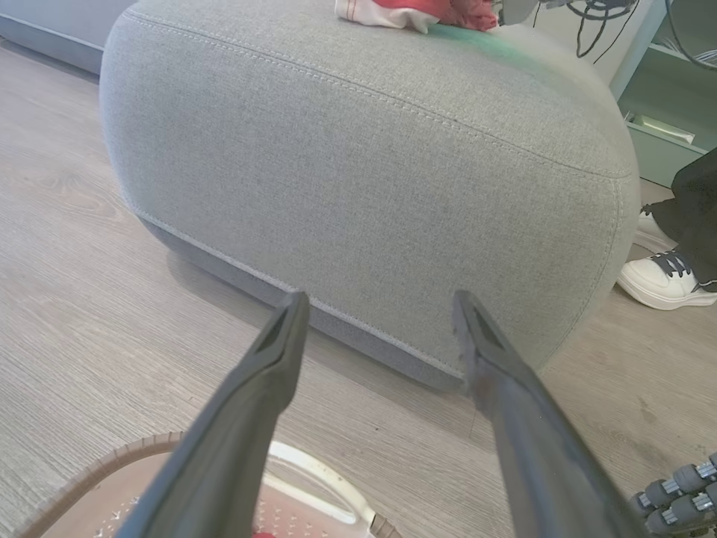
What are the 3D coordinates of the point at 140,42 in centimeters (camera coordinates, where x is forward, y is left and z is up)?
(34.8, 20.6, 21.4)

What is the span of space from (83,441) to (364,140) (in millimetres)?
398

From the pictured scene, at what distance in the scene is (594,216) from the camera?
0.253 metres

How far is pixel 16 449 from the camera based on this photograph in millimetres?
364

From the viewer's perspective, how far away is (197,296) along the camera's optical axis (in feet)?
1.767

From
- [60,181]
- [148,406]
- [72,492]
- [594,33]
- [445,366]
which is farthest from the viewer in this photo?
[594,33]

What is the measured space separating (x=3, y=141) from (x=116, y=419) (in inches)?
27.89

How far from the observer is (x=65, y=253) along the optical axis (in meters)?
0.560

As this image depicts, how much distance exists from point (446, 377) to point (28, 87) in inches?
48.84

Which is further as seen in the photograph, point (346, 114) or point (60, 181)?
point (60, 181)

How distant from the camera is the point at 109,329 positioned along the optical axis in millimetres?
479

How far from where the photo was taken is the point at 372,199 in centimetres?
29.9

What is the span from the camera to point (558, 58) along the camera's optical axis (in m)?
0.405

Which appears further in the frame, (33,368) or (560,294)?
(33,368)

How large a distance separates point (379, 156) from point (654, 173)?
5.210ft

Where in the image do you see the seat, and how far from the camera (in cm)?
[364,171], 29.2 cm

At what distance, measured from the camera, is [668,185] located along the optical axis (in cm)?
130.4

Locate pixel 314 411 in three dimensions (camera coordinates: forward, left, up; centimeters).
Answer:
(43.7, 5.1, -16.6)
